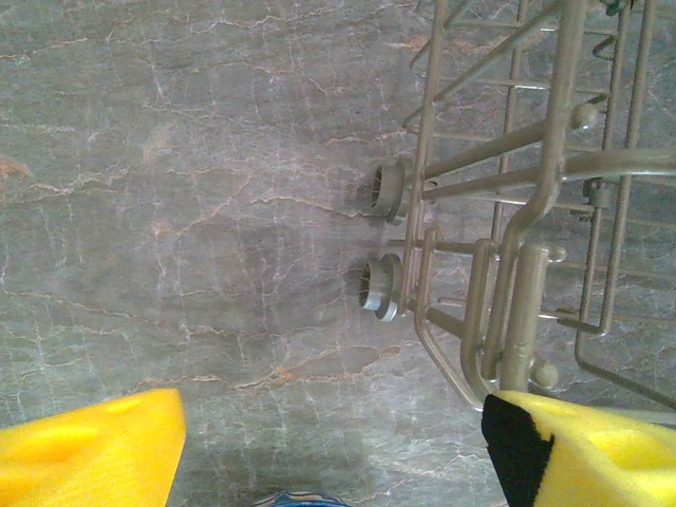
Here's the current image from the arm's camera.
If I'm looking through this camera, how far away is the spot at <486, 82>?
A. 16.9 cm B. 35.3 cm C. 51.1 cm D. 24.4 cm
D.
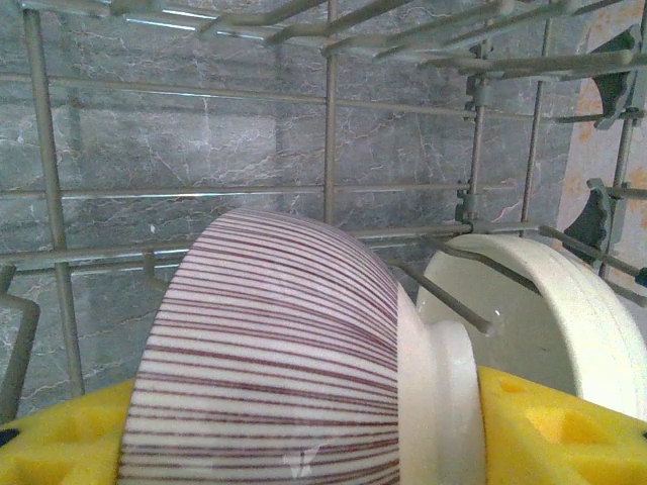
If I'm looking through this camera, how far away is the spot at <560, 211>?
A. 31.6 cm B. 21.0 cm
A.
